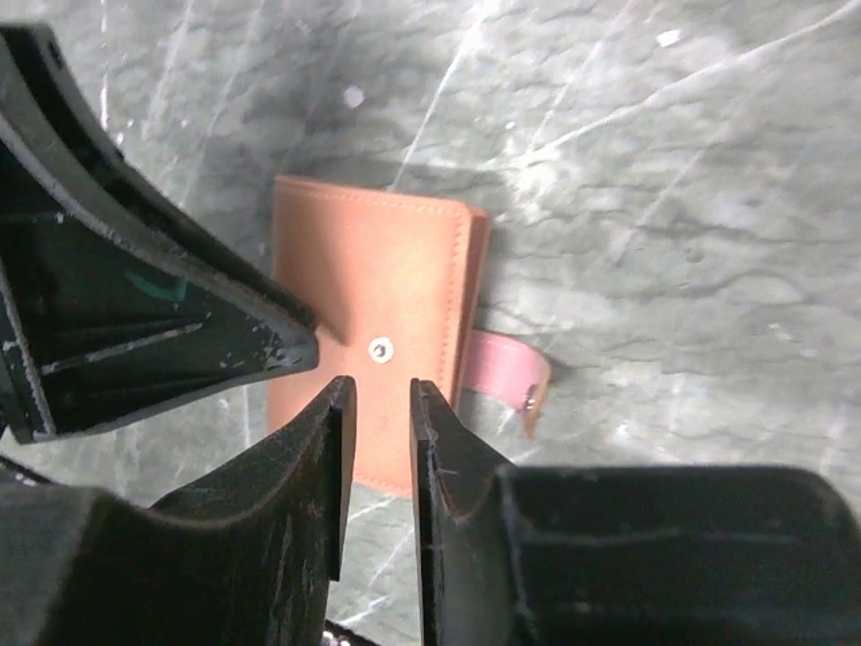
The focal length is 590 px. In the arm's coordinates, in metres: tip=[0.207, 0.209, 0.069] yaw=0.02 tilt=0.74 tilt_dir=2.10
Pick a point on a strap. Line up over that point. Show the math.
Strap: pixel (506, 366)
Spot straight below the gripper: (442, 347)
Error right in the picture ≈ 0.017 m
Error up in the picture ≈ -0.009 m
Picture right, in the arm's axes = (cos(yaw), sin(yaw)) = (cos(0.02), sin(0.02)) = (1.000, 0.020)
Picture up, in the arm's axes = (-sin(yaw), cos(yaw)) = (-0.020, 1.000)
Move = error right × picture right + error up × picture up = 0.017 × (1.000, 0.020) + (-0.009) × (-0.020, 1.000) = (0.017, -0.009) m
New position = tip + move = (0.207, 0.209) + (0.017, -0.009) = (0.224, 0.200) m
Length of the move = √(0.017² + (-0.009)²) = 0.019 m
Already lined up (within 0.02 m)? 0.019 < 0.02, so yes
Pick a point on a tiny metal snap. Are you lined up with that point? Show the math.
Tiny metal snap: pixel (380, 349)
Spot straight below the gripper: (442, 347)
Error right in the picture ≈ -0.023 m
Error up in the picture ≈ -0.004 m
Picture right, in the arm's axes = (cos(yaw), sin(yaw)) = (cos(0.02), sin(0.02)) = (1.000, 0.020)
Picture up, in the arm's axes = (-sin(yaw), cos(yaw)) = (-0.020, 1.000)
Move = error right × picture right + error up × picture up = -0.023 × (1.000, 0.020) + (-0.004) × (-0.020, 1.000) = (-0.023, -0.004) m
New position = tip + move = (0.207, 0.209) + (-0.023, -0.004) = (0.184, 0.205) m
Length of the move = √((-0.023)² + (-0.004)²) = 0.023 m
Lined up (within 0.02 m)? 0.023 ≥ 0.02, so no
